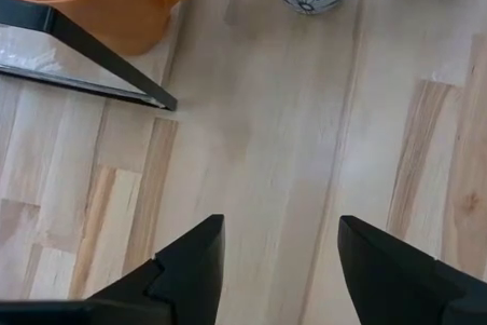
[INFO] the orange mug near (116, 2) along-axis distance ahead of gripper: 12.0 cm
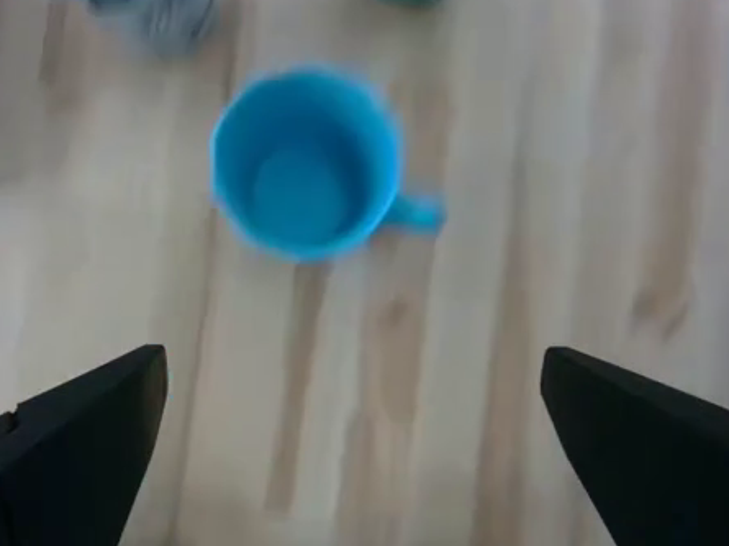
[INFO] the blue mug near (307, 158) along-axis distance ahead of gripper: 23.9 cm
